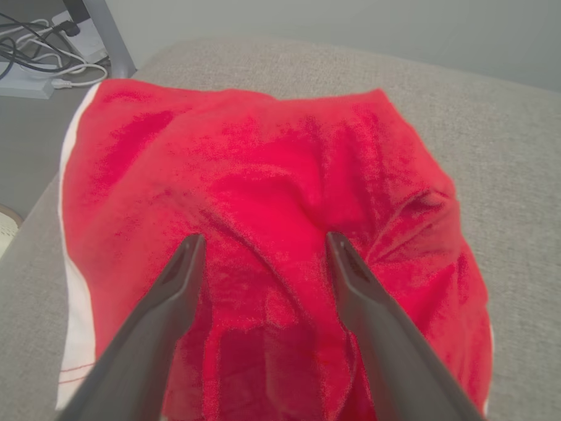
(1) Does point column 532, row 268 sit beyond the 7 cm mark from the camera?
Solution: Yes
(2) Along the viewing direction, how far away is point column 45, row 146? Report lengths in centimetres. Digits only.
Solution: 68.9
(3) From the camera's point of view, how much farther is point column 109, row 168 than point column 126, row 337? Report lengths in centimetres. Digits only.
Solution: 7.8
